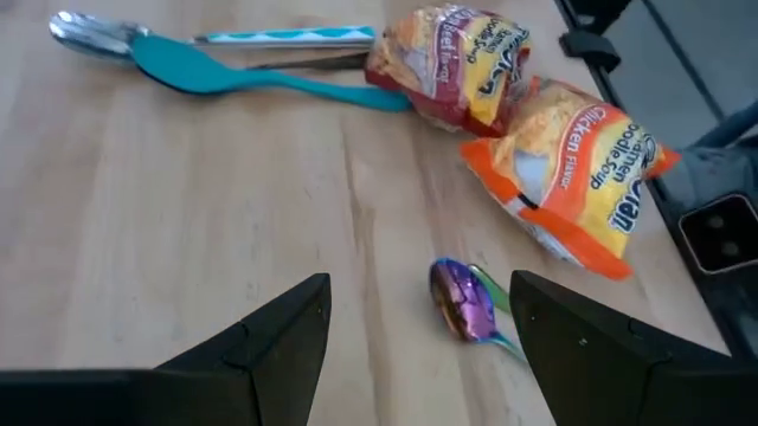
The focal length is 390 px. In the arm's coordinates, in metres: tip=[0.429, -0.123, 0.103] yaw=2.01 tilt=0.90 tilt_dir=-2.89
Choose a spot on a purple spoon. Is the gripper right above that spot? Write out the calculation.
Purple spoon: at (466, 301)
Spot straight below the gripper: (359, 351)
Offset right in the picture ≈ 0.053 m
Offset up in the picture ≈ 0.024 m
Picture right, in the arm's axes = (cos(yaw), sin(yaw)) = (cos(2.01), sin(2.01)) = (-0.425, 0.905)
Picture up, in the arm's axes = (-sin(yaw), cos(yaw)) = (-0.905, -0.425)
Move = offset right × picture right + offset up × picture up = 0.053 × (-0.425, 0.905) + 0.024 × (-0.905, -0.425) = (-0.044, 0.038) m
Goal = tip + move = (0.429, -0.123) + (-0.044, 0.038) = (0.385, -0.085) m
Length of the move = √((-0.044)² + 0.038²) = 0.058 m
Lined up (within 0.02 m)? 0.058 ≥ 0.02, so no
